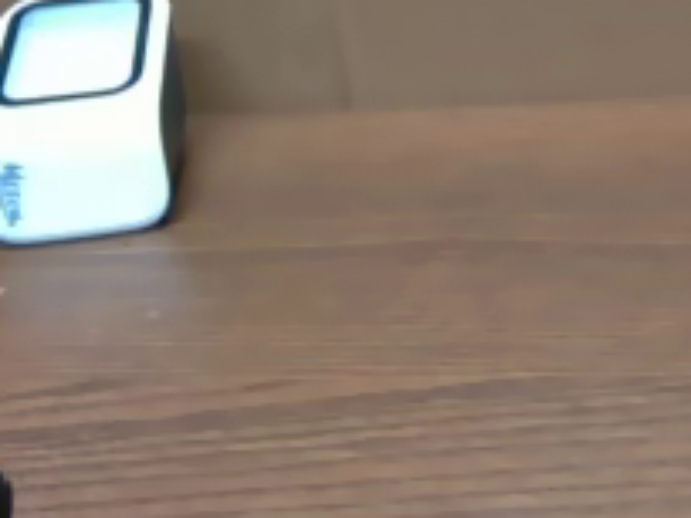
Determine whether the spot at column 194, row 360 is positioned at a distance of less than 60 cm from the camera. Yes.
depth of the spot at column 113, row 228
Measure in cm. 54.9 cm.
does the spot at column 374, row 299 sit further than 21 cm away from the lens Yes.
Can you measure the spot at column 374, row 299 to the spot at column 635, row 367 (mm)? 118 mm.
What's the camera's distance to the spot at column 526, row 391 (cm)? 40.5 cm.
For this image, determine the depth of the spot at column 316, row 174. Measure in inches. 22.9 in.
